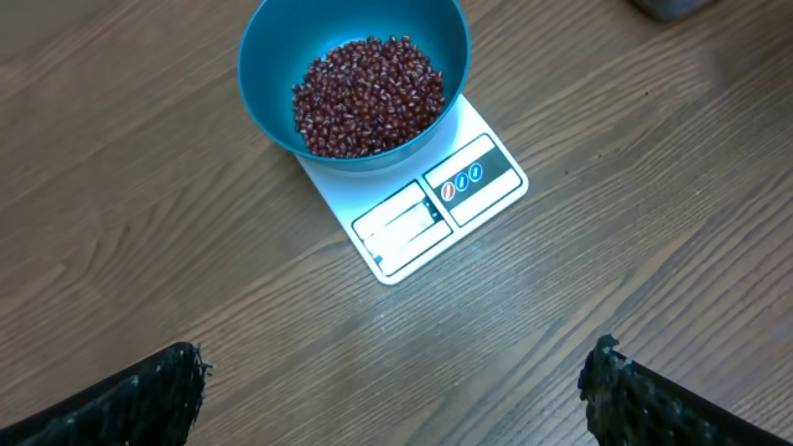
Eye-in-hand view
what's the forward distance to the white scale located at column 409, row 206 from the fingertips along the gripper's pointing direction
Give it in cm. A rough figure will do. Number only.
24
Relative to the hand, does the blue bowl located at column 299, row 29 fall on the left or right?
left
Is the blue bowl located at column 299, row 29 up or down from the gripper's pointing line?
up
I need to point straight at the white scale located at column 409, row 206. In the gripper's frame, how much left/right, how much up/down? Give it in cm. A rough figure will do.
1 right and 6 down
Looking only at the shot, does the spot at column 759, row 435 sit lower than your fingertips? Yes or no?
Yes.
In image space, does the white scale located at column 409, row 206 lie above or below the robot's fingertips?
Above.
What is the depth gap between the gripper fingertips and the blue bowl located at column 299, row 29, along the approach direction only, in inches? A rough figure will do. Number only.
12
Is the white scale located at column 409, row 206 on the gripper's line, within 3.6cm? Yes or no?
No.
